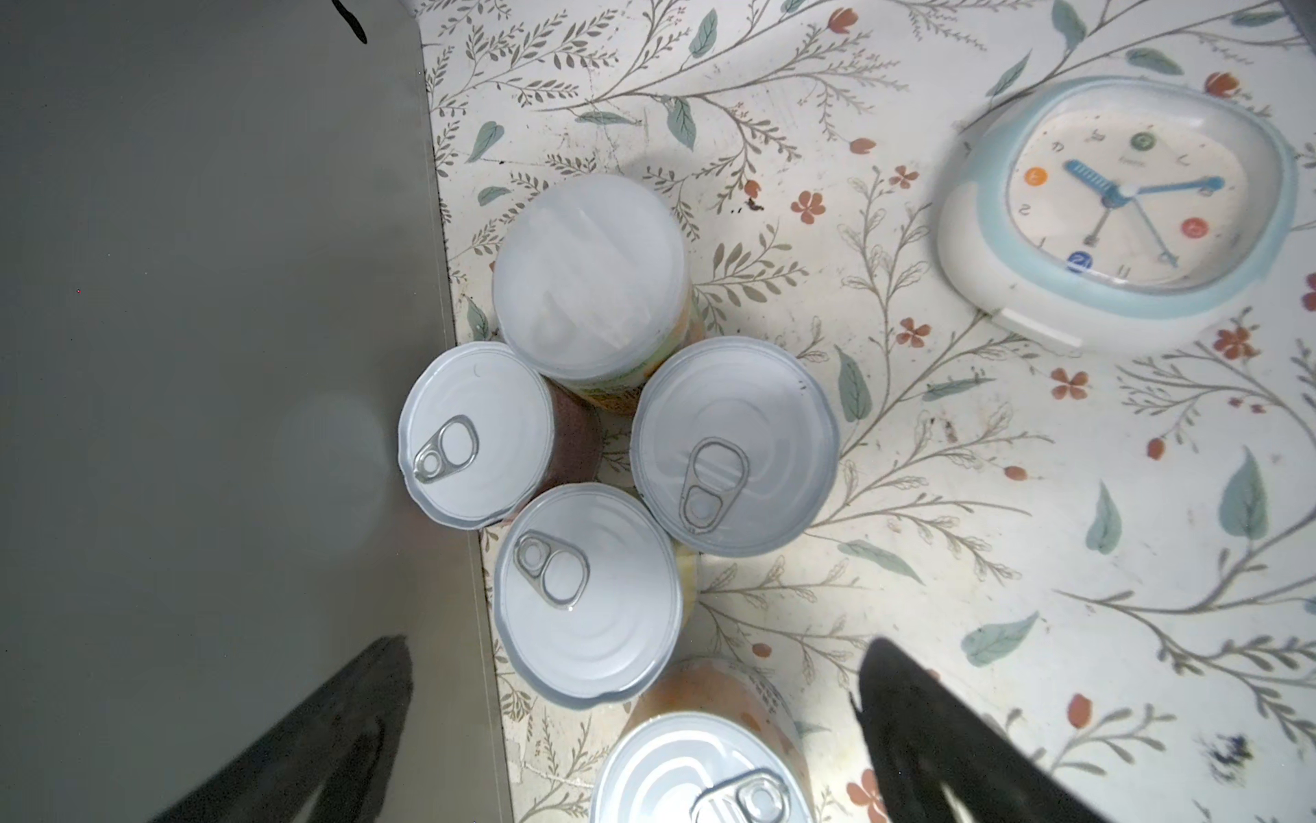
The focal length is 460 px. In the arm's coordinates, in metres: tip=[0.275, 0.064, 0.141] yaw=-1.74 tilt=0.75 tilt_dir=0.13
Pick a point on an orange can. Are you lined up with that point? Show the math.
Orange can: at (704, 762)
Going straight down, the gripper lands at: (683, 606)
Gap right in the picture: about 0.006 m
Gap up in the picture: about -0.046 m
Picture right, in the arm's axes = (cos(yaw), sin(yaw)) = (cos(-1.74), sin(-1.74)) = (-0.168, -0.986)
Picture up, in the arm's axes = (-sin(yaw), cos(yaw)) = (0.986, -0.168)
Move = gap right * picture right + gap up * picture up = 0.006 * (-0.168, -0.986) + (-0.046) * (0.986, -0.168) = (-0.046, 0.002) m
Goal = tip + move = (0.275, 0.064) + (-0.046, 0.002) = (0.229, 0.066) m
Distance to move = sqrt((-0.046)^2 + 0.002^2) = 0.046 m
Lined up (within 0.02 m)? 0.046 >= 0.02, so no
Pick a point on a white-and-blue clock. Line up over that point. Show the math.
White-and-blue clock: at (1118, 214)
Going straight down, the gripper lands at: (683, 606)
Gap right in the picture: about 0.170 m
Gap up in the picture: about 0.135 m
Picture right, in the arm's axes = (cos(yaw), sin(yaw)) = (cos(-1.74), sin(-1.74)) = (-0.168, -0.986)
Picture up, in the arm's axes = (-sin(yaw), cos(yaw)) = (0.986, -0.168)
Move = gap right * picture right + gap up * picture up = 0.170 * (-0.168, -0.986) + 0.135 * (0.986, -0.168) = (0.105, -0.190) m
Goal = tip + move = (0.275, 0.064) + (0.105, -0.190) = (0.380, -0.126) m
Distance to move = sqrt(0.105^2 + (-0.190)^2) = 0.217 m
Already lined up (within 0.02 m)? 0.217 >= 0.02, so no
